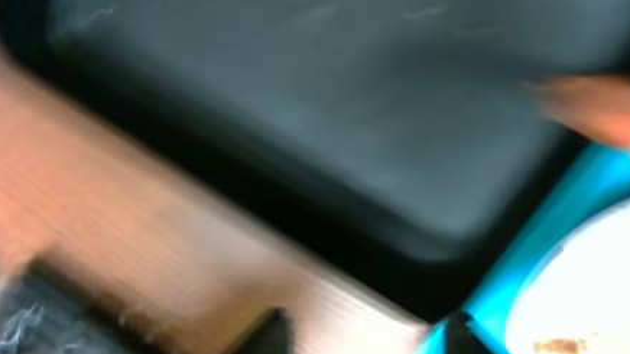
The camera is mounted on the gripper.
> What depth would a depth sensor at the camera report for the point at (x=552, y=152), in m? Number only.
0.201
> what depth is the point at (x=398, y=168) at
Answer in m. Number only.
0.233
> Can you tell me whether the point at (x=52, y=295) or the point at (x=61, y=5) is closer to the camera?
point at (x=61, y=5)
